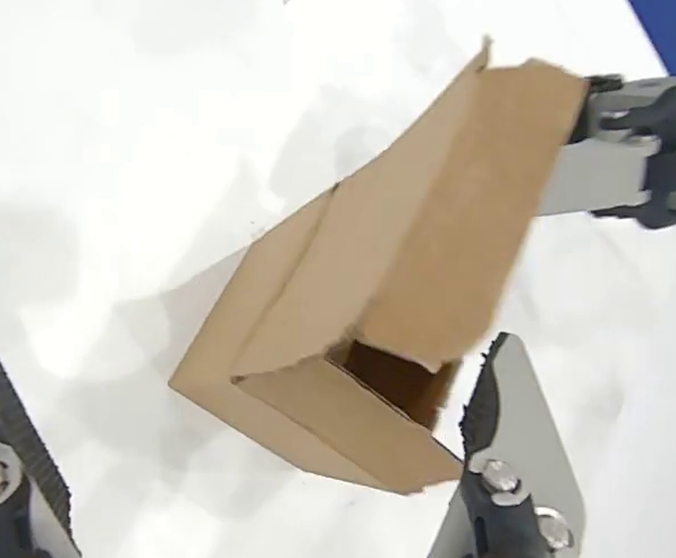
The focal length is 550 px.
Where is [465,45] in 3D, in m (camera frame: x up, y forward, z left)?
(0.149, 0.374, -0.081)

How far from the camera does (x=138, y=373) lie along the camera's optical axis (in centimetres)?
22.1

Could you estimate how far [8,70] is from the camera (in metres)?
0.213

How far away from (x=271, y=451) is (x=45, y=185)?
5.97 inches

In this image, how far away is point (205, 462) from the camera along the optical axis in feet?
0.758

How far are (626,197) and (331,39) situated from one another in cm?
18.5

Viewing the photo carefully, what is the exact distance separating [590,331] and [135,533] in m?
0.339

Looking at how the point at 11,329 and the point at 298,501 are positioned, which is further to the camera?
the point at 298,501

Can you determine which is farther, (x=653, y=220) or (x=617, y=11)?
(x=617, y=11)

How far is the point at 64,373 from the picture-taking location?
204 mm

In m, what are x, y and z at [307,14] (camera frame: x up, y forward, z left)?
(0.141, 0.304, 0.017)

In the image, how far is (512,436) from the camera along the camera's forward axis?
0.097 m

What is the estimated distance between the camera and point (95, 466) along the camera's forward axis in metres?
0.205

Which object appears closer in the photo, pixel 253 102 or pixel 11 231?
pixel 11 231

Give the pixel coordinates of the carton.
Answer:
(368,295)

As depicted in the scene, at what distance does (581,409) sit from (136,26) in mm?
363

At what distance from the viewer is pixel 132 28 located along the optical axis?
0.810 ft

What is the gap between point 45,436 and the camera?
19.6 centimetres
